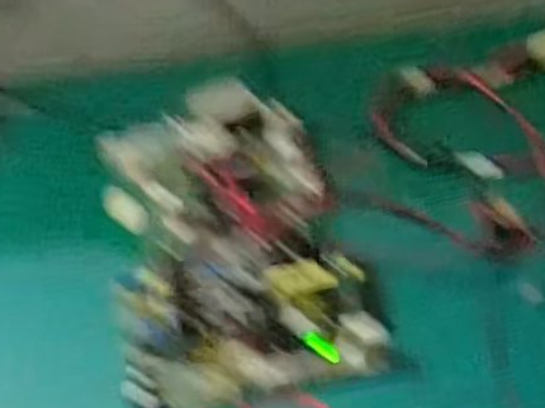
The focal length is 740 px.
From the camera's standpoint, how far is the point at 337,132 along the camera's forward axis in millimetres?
595

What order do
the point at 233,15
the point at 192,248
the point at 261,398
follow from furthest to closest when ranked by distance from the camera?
the point at 233,15 → the point at 192,248 → the point at 261,398

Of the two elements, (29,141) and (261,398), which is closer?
(261,398)

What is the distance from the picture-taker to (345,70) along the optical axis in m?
0.593

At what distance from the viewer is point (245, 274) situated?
1.277 ft

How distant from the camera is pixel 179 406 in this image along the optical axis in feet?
1.170

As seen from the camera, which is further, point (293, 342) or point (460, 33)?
point (460, 33)

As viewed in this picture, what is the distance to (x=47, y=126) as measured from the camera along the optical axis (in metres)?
0.508

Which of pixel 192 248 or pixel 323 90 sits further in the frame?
pixel 323 90

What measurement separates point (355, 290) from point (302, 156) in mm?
109

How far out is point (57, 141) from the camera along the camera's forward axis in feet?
1.654

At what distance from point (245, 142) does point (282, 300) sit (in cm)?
12.5

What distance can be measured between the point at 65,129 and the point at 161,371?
0.695ft

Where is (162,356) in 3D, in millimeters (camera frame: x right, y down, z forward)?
(-54, 75, 367)

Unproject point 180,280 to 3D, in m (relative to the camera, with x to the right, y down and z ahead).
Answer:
(-0.047, 0.039, 0.380)

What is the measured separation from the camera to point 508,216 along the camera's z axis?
421 mm

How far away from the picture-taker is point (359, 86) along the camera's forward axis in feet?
1.952

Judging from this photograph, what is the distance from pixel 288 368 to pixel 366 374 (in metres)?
0.039

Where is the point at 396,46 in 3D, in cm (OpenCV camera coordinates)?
(9.7, -12.4, 57.6)

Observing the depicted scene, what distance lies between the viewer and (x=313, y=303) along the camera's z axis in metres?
0.366

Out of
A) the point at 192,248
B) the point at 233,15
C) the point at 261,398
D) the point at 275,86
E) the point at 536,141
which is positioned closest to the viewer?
the point at 261,398

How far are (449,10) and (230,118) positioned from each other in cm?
20.3

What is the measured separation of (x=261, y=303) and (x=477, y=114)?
0.211 metres
